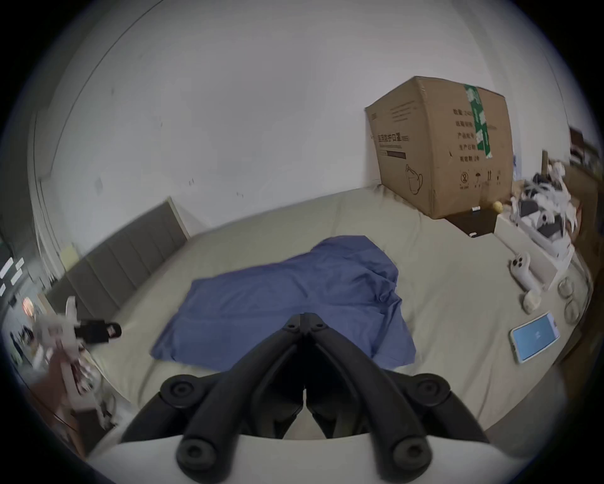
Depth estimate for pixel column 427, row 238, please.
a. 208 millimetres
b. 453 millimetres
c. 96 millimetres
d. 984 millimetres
b
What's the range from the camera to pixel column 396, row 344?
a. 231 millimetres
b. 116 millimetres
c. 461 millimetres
a
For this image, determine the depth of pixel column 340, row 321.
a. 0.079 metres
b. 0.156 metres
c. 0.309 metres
c
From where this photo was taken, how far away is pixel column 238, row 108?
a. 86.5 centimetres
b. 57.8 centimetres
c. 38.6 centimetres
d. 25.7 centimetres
a
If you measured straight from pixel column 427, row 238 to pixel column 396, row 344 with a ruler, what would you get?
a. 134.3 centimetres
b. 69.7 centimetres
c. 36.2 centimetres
c
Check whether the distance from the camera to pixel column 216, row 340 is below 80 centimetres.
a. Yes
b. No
a
